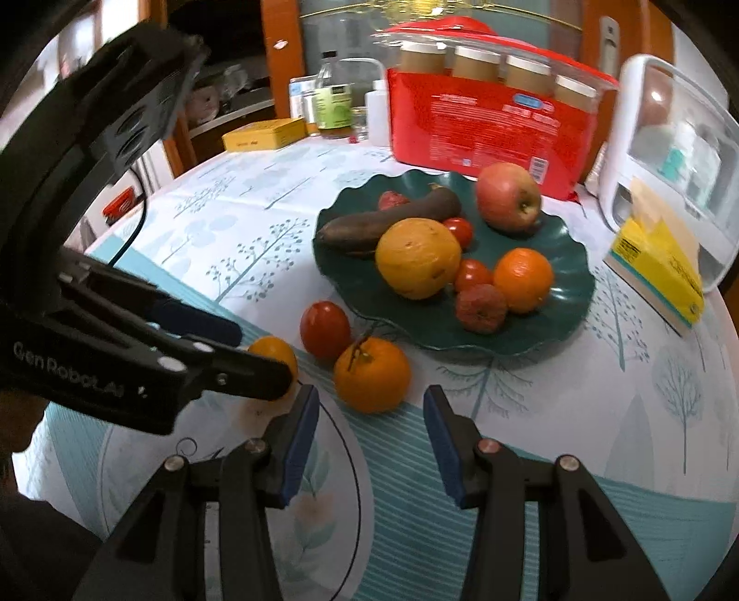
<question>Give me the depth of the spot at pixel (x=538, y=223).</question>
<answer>24.1 cm</answer>
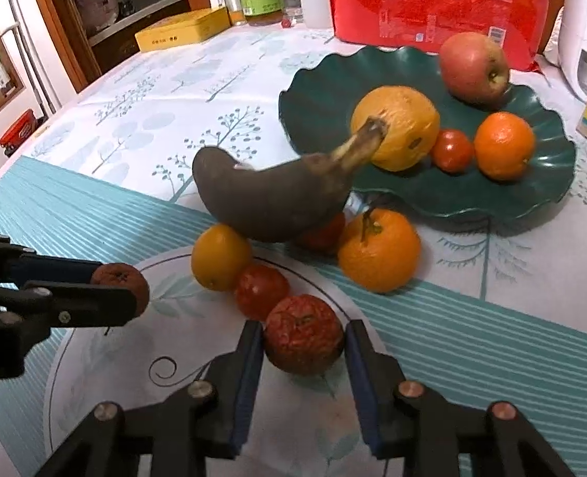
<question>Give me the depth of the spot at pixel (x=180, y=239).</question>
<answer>19.7 cm</answer>
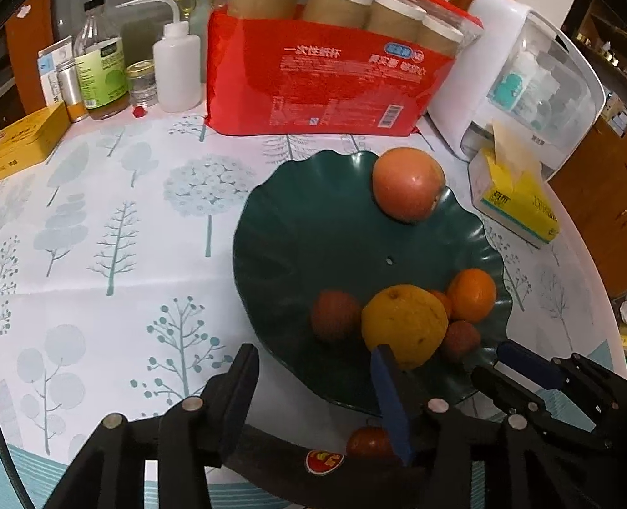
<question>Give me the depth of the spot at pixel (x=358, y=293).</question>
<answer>20.8 cm</answer>
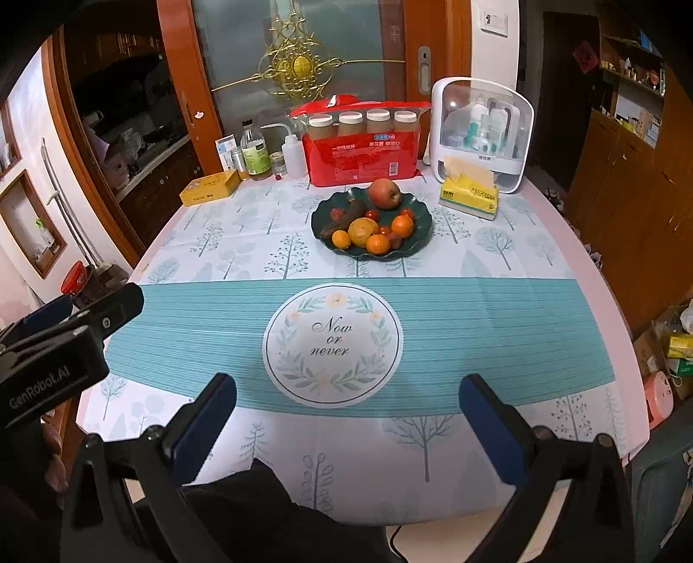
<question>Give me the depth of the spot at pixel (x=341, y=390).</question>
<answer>33.1 cm</answer>
